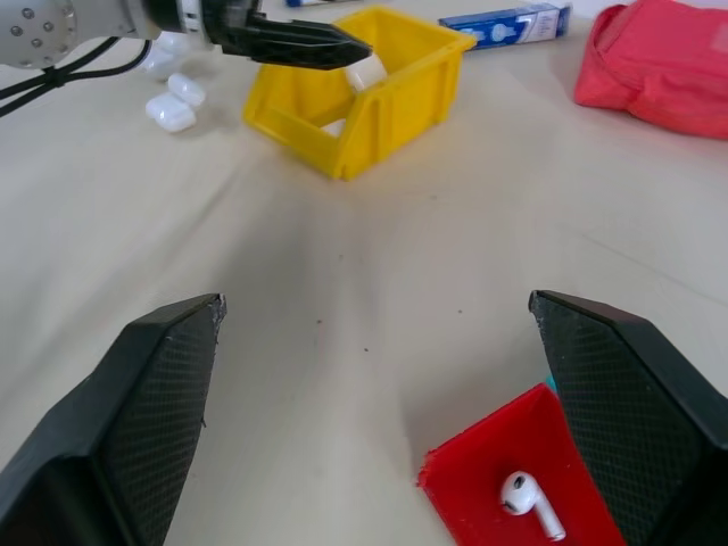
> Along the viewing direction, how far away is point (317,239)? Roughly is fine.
35cm
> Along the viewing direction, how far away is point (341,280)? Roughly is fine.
32cm
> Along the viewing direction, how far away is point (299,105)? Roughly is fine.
44cm
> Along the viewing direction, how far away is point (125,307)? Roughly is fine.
31cm
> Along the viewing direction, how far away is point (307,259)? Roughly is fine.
33cm
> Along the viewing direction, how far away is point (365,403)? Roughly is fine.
26cm
